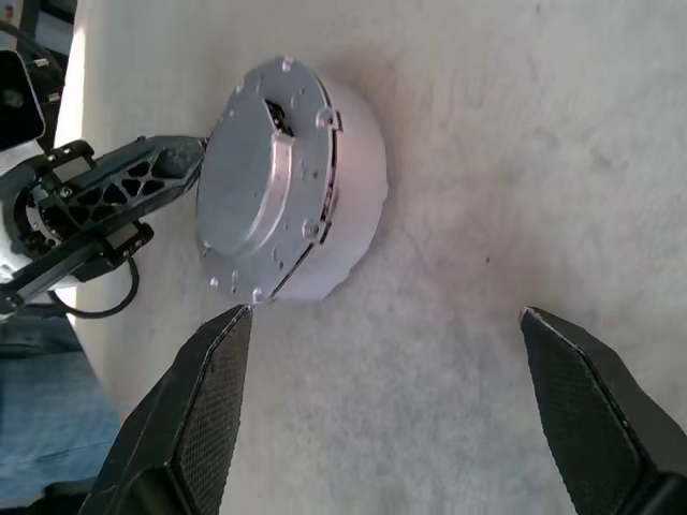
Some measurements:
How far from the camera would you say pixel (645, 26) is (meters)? 0.091 meters
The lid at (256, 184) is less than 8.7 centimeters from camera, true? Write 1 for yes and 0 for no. 0
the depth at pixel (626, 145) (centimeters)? 9.2 centimeters
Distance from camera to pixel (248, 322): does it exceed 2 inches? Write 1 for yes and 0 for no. 1
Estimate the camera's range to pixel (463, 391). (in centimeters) 11.5 centimeters
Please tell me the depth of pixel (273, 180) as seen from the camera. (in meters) 0.127 meters
